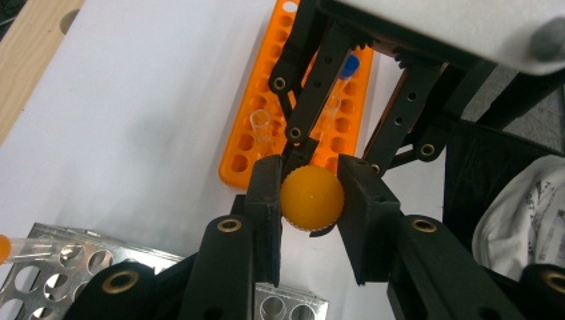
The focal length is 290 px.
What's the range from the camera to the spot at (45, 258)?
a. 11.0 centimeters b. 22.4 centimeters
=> b. 22.4 centimeters
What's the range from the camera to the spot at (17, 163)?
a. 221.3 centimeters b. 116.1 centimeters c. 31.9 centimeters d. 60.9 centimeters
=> c. 31.9 centimeters
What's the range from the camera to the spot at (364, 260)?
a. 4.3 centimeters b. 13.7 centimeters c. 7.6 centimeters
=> c. 7.6 centimeters
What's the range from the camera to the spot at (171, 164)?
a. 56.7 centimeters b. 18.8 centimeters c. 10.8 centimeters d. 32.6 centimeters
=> d. 32.6 centimeters
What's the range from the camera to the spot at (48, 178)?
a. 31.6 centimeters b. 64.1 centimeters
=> a. 31.6 centimeters
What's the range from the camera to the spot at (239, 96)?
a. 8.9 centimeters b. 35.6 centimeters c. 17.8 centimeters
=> b. 35.6 centimeters
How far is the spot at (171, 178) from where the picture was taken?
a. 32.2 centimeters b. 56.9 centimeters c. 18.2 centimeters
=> a. 32.2 centimeters
